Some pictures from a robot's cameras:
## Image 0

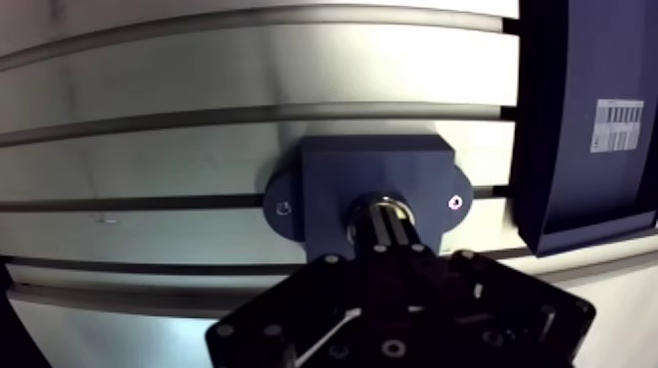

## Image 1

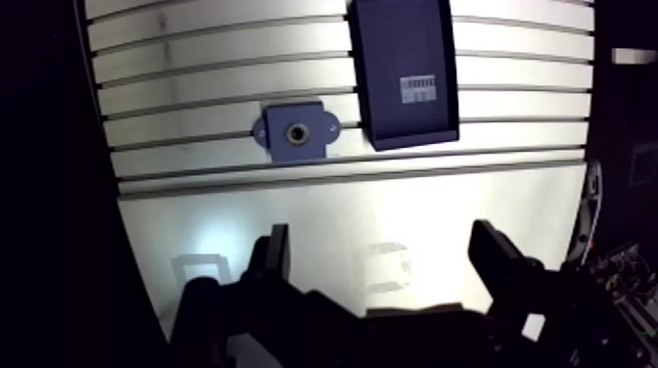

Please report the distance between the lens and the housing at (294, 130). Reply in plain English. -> Close to 49.9 centimetres.
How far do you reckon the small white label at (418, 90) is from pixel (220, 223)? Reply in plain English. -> Looks like 34.7 centimetres.
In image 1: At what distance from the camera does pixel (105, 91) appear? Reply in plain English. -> It's about 48.0 centimetres away.
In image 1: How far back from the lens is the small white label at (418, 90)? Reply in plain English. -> Around 49.3 centimetres.
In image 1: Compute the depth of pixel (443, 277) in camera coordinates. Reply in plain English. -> About 61.1 centimetres.
